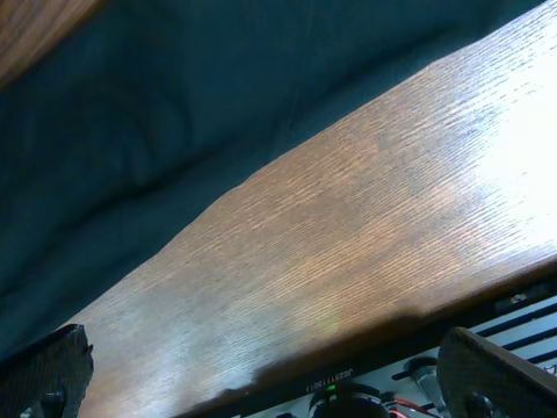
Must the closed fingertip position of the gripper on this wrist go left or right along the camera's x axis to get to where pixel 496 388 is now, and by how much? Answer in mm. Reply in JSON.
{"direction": "right", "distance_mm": 46}

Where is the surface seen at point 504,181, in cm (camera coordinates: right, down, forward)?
(13.9, -1.7, 23.6)

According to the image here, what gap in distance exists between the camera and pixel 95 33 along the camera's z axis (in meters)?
0.225

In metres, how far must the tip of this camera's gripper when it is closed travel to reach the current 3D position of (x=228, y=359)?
0.273

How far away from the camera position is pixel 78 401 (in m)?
0.089

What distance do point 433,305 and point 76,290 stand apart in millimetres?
296

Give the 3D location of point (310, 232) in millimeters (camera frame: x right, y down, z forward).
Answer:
(23, 17, 271)

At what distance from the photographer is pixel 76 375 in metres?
0.086

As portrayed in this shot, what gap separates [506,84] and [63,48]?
0.873ft

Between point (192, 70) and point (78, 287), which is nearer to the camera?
point (192, 70)

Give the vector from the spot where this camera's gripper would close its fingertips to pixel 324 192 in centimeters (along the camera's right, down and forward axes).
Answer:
(3.4, -4.6, 16.0)

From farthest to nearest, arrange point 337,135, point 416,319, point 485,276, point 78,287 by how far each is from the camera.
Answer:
point 78,287, point 416,319, point 485,276, point 337,135

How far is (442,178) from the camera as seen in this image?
24.0 cm

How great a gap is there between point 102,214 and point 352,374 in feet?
0.764

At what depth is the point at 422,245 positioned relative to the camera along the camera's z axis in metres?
0.264

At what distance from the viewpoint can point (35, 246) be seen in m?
0.305

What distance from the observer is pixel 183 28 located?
0.218 metres

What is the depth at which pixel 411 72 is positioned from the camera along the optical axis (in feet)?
0.696

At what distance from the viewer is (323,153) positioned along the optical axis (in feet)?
0.797

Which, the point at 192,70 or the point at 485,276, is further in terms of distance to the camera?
the point at 485,276

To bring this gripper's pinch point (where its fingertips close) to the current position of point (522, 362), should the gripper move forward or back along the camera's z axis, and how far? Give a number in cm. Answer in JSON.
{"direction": "back", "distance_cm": 2.1}

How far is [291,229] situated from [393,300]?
0.096 metres

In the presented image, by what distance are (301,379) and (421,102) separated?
25.0cm

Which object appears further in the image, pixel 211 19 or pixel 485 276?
pixel 485 276

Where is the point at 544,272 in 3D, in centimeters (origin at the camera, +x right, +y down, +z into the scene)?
(18.1, 4.3, 26.0)

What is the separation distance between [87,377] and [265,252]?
194 millimetres

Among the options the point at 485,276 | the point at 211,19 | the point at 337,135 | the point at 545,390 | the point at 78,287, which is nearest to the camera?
the point at 545,390
